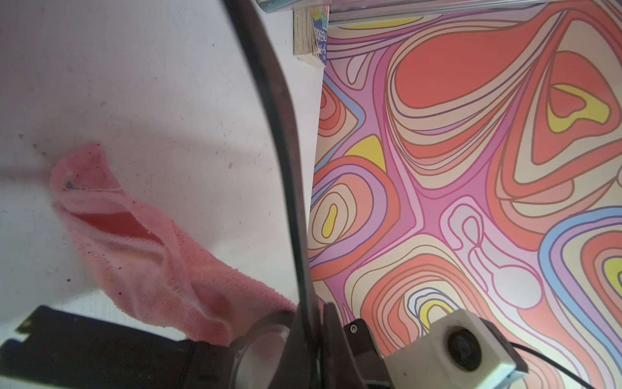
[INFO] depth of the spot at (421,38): 0.531 metres
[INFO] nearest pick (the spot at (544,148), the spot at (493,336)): the spot at (493,336)
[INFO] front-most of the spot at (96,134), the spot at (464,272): the spot at (96,134)
